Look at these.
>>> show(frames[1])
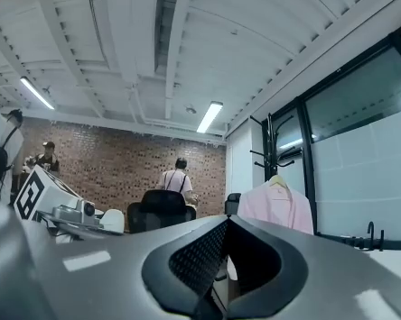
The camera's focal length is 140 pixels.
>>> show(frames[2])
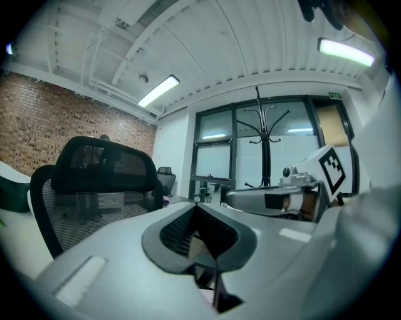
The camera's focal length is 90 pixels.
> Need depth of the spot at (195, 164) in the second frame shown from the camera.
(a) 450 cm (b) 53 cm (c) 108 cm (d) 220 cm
d
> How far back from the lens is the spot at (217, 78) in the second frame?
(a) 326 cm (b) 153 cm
b
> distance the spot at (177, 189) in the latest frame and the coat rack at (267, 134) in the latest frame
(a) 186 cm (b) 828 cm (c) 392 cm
a
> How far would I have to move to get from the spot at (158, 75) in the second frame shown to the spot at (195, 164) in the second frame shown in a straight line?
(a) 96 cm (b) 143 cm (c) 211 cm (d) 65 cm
c
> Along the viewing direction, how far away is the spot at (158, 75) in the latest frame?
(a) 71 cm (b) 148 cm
b
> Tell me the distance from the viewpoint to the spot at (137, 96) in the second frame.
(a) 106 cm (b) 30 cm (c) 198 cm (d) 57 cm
c
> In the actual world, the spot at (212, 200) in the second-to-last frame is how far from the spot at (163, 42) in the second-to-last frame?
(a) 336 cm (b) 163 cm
a
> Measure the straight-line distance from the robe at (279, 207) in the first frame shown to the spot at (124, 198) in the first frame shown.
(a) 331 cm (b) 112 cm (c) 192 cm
a
